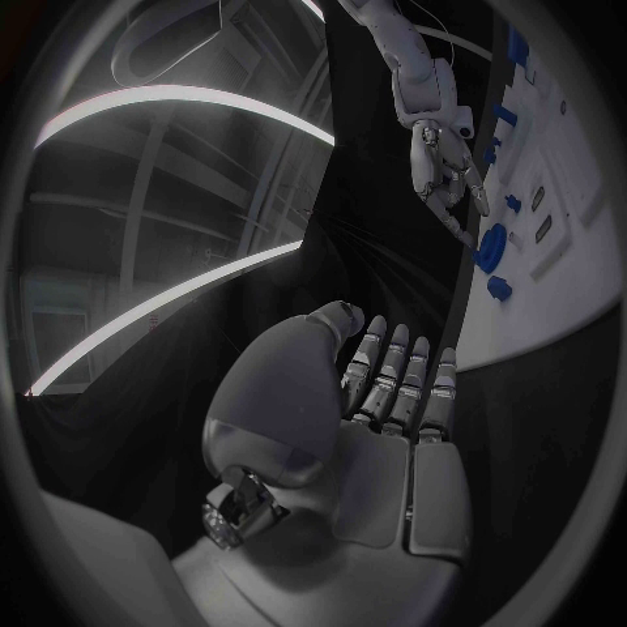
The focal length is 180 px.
Question: Depth estimate for point (x=414, y=278), please. Answer in millimeters.
Answer: 988

Question: From the viewpoint of this shot, is point (x=207, y=303) under 400 mm away?
Answer: Nope.

Question: As seen in the photo, which lies farther from the camera: point (x=220, y=163) or point (x=227, y=318)?
Answer: point (x=220, y=163)

Question: Tell me the distance from the camera to point (x=412, y=239). Answer in millimeters.
Answer: 1048

Question: What's the distance from my viewpoint to point (x=241, y=173)? Answer in millimeters.
Answer: 1985

Question: What's the range from the camera to point (x=176, y=213)? Answer in millimeters.
Answer: 1551

